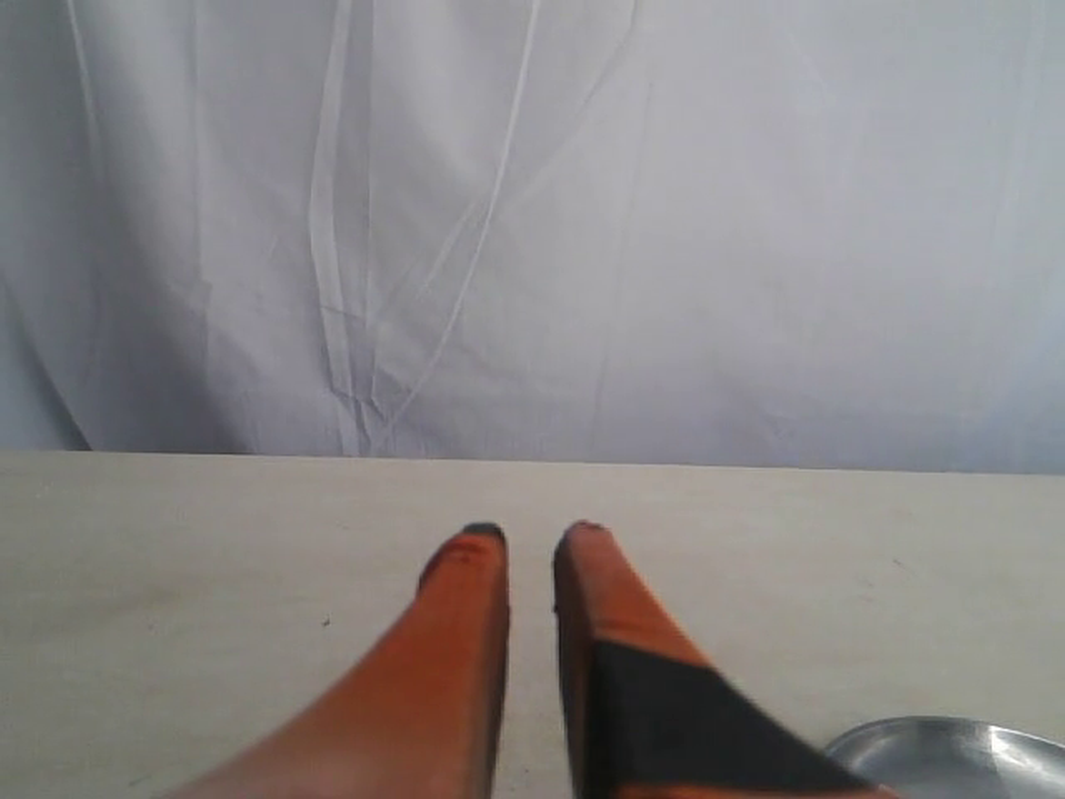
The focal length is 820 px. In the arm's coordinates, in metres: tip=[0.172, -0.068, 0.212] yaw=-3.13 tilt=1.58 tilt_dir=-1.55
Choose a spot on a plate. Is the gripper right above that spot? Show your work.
Plate: at (956, 751)
Spot straight below the gripper: below the picture
Error right in the picture ≈ 0.211 m
Error up in the picture ≈ 0.173 m
Picture right, in the arm's axes = (cos(yaw), sin(yaw)) = (cos(-3.13), sin(-3.13)) = (-1.000, -0.012)
Picture up, in the arm's axes = (-sin(yaw), cos(yaw)) = (0.012, -1.000)
Move = error right × picture right + error up × picture up = 0.211 × (-1.000, -0.012) + 0.173 × (0.012, -1.000) = (-0.209, -0.176) m
Goal = tip + move = (0.172, -0.068) + (-0.209, -0.176) = (-0.037, -0.244) m
Distance to move = √((-0.209)² + (-0.176)²) = 0.273 m
Lined up (within 0.02 m)? 0.273 ≥ 0.02, so no
